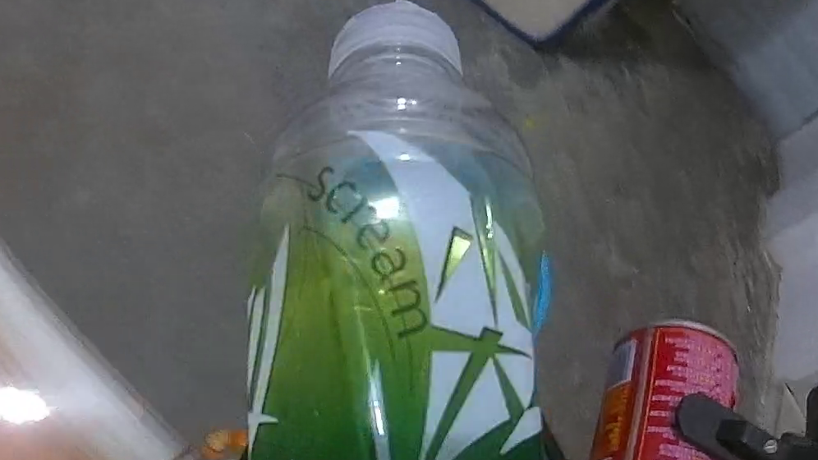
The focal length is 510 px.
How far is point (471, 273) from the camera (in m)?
0.097
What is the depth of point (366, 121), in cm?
10.9
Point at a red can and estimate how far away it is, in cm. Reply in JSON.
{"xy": [669, 430], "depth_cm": 17.3}
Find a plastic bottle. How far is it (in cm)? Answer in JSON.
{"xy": [394, 374], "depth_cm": 8.8}
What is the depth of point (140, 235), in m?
0.599
